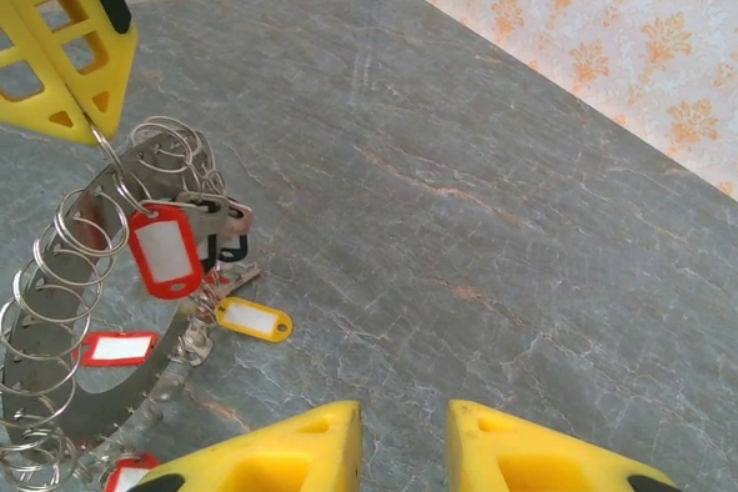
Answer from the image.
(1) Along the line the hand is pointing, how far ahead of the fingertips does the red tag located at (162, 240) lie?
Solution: That'd be 9.3 cm.
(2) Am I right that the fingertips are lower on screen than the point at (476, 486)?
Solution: No.
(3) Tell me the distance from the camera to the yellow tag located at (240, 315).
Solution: 30.9 cm from the camera.
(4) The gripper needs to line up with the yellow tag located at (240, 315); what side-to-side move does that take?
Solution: For the yellow tag located at (240, 315): 10.5 cm to the left.
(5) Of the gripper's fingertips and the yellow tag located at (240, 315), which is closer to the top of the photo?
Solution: The yellow tag located at (240, 315) is closer to the top edge than the gripper's fingertips.
